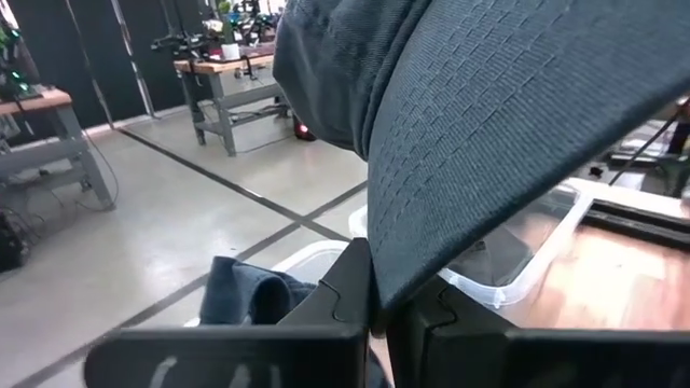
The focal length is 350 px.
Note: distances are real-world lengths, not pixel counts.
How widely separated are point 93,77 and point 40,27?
60.3 cm

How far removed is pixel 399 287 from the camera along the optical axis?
76mm

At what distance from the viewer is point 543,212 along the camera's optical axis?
486 mm

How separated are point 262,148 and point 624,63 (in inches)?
145.93

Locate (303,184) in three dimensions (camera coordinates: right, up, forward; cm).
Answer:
(-35.2, 10.2, 282.1)

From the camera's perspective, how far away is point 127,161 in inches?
137.67

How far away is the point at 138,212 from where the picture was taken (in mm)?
2540

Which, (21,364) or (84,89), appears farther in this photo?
(84,89)

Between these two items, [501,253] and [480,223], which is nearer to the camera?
[480,223]

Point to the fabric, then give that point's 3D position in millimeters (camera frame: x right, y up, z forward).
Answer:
(496, 128), at (29, 13, 67)

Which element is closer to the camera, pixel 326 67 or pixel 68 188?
pixel 326 67

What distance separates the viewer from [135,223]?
2401mm

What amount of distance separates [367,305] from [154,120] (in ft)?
17.925

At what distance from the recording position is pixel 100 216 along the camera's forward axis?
2.519 meters

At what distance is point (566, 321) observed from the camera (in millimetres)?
449

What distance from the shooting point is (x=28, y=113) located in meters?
2.268

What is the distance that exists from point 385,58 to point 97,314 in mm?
2061

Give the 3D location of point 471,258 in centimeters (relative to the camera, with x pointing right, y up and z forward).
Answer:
(15.7, -7.7, 44.0)
